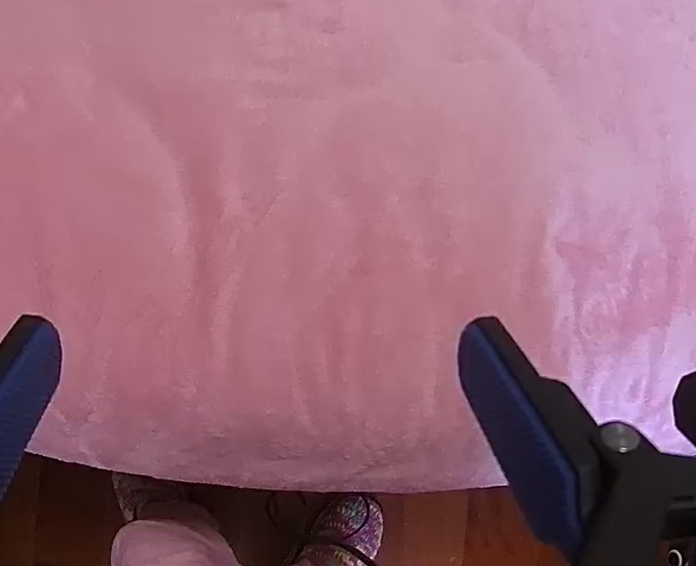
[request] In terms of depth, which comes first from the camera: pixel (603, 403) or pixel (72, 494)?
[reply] Pixel (603, 403)
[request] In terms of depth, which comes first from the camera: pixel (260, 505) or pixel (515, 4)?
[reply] Pixel (515, 4)
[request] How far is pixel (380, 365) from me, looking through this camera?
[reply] 0.480 meters
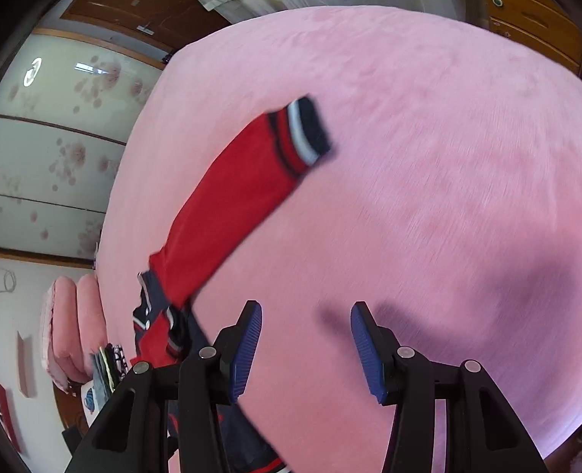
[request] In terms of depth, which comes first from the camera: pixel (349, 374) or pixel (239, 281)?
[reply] Pixel (349, 374)
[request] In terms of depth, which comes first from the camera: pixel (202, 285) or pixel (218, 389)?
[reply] Pixel (218, 389)
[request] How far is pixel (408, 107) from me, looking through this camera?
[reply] 0.150 meters
